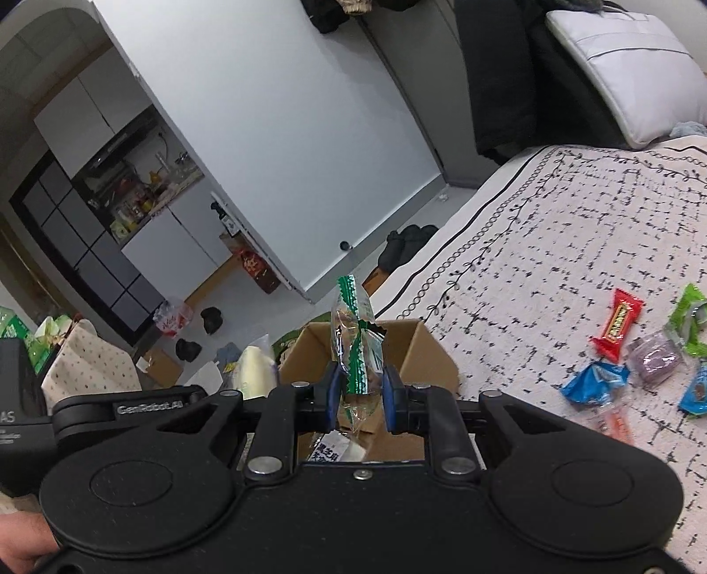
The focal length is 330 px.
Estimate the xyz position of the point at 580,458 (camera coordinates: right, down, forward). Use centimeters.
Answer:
(4.5, 3.4, 5.0)

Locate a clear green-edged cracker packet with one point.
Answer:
(353, 344)

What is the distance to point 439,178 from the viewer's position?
5.189ft

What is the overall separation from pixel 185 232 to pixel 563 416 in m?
2.46

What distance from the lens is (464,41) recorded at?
0.48 m

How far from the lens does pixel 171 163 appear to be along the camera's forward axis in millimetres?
2249

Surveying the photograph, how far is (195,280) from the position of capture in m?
2.28

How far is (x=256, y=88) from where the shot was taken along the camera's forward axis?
1.06 metres

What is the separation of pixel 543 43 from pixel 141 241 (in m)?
2.49

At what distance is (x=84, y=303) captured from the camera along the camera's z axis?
2.17m

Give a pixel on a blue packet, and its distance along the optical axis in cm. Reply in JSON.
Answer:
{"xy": [594, 382], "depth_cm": 20.7}

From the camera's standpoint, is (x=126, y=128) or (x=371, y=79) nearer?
(x=371, y=79)

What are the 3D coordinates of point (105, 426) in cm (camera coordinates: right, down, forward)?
(-11.1, 5.9, 10.1)

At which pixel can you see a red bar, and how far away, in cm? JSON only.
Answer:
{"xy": [618, 324], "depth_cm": 22.9}

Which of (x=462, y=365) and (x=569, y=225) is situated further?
(x=569, y=225)

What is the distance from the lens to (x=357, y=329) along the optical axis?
0.467 ft

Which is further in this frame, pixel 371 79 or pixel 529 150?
pixel 371 79

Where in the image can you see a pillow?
(628, 62)

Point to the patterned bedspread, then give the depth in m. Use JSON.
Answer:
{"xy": [552, 247], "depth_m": 0.349}

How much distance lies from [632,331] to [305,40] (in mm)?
1448

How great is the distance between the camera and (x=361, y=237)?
147.8cm

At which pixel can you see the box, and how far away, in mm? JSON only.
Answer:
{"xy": [428, 357], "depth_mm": 258}

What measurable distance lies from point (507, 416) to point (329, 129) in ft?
4.54
